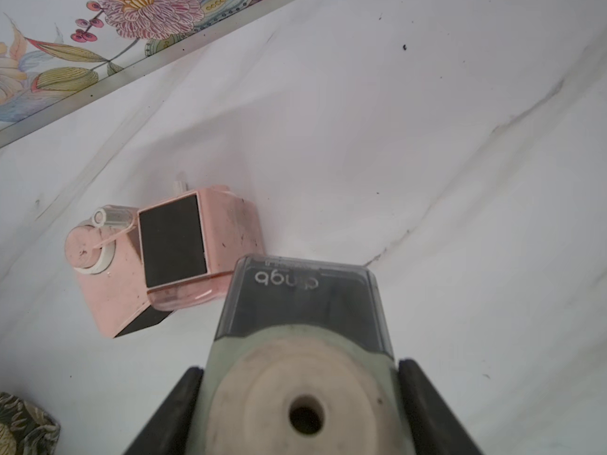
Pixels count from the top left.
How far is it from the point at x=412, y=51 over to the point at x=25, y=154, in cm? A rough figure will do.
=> 40 centimeters.
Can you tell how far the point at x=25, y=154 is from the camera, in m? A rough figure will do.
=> 0.33 meters.
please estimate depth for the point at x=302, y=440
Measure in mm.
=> 66 millimeters.
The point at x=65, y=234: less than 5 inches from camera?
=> No.
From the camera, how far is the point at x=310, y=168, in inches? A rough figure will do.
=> 9 inches.
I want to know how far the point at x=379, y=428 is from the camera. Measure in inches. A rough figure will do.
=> 3 inches.
